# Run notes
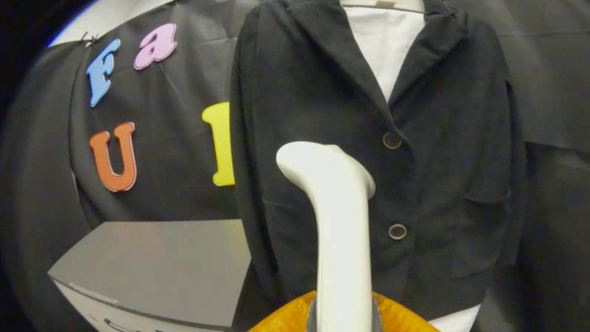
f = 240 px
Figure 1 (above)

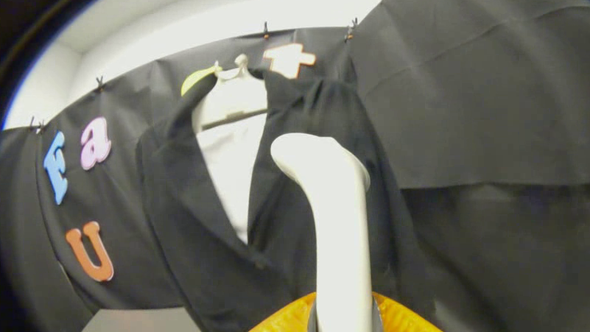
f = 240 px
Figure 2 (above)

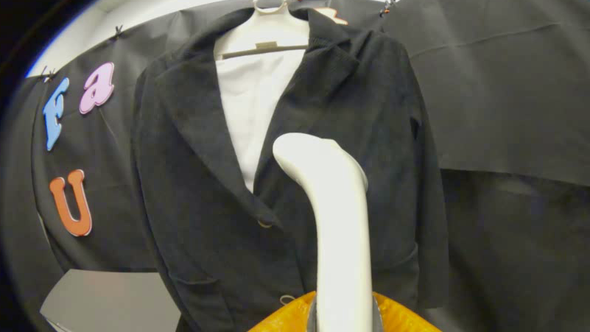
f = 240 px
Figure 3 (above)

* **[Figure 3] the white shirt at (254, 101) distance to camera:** 26.5 cm
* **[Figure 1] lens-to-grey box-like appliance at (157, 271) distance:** 30.9 cm
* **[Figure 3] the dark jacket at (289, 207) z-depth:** 25.4 cm
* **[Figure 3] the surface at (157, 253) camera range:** 29.0 cm
